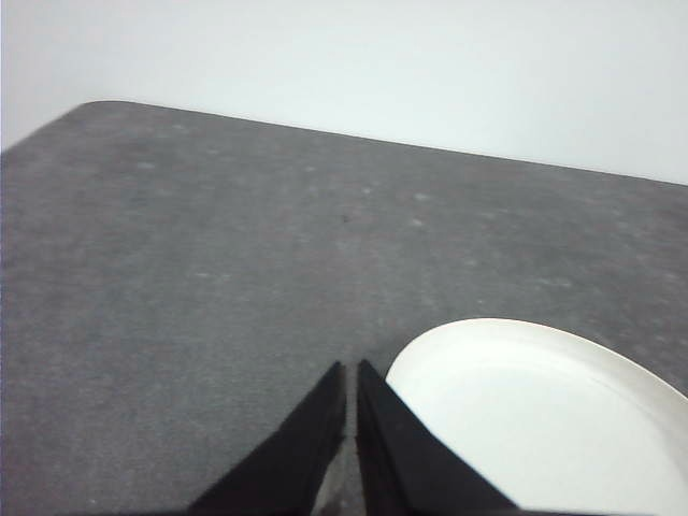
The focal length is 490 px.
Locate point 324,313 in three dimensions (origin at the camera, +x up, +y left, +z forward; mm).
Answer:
(-40, 20, 351)

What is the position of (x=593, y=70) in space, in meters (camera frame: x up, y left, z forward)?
(0.271, -0.348, 0.707)

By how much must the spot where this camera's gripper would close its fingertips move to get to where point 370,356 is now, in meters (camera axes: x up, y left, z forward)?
(-0.035, -0.011, 0.198)

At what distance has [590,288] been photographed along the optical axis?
44.9cm

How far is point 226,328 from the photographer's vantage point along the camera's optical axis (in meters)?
0.32

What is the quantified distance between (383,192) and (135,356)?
346 mm

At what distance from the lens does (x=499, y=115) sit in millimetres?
732

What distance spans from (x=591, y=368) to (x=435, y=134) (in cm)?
48.9

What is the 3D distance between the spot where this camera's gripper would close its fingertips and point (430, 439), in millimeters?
41

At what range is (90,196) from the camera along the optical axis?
0.44 m

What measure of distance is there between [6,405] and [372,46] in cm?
59.3

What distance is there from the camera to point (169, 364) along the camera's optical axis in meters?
0.29

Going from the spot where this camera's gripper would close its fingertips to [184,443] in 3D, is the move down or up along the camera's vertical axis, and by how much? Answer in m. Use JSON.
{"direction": "down", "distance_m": 0.062}

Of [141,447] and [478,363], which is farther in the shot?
[478,363]

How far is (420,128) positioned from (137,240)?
0.47m

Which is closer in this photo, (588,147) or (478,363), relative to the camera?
(478,363)

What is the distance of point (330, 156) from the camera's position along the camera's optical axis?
2.086ft

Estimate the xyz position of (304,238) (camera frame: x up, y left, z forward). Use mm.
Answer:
(18, 43, 442)

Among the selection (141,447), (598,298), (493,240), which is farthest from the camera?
(493,240)

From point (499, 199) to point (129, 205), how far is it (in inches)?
16.46

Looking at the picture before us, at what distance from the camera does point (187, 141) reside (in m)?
0.60

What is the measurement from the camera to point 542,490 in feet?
0.83

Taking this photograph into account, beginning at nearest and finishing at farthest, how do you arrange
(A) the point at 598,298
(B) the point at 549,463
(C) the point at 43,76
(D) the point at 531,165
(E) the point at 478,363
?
(B) the point at 549,463 → (E) the point at 478,363 → (A) the point at 598,298 → (C) the point at 43,76 → (D) the point at 531,165

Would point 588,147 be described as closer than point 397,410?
No

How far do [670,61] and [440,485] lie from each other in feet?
2.76

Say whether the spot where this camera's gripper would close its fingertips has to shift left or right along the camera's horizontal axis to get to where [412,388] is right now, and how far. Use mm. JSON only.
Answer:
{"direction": "right", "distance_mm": 34}

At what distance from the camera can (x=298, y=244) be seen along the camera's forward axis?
0.43m
